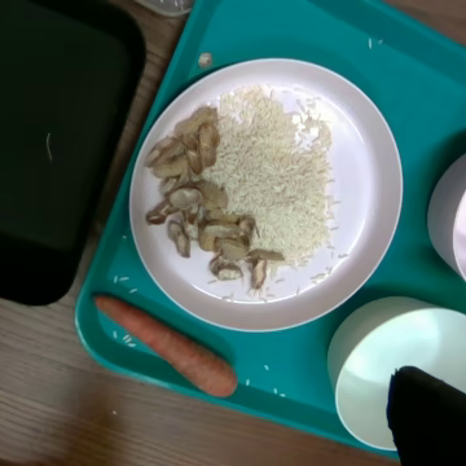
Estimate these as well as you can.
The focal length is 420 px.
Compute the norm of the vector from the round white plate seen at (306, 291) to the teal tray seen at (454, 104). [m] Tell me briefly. Roughly 0.171 m.
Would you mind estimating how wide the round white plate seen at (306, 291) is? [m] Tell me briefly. About 0.187 m.
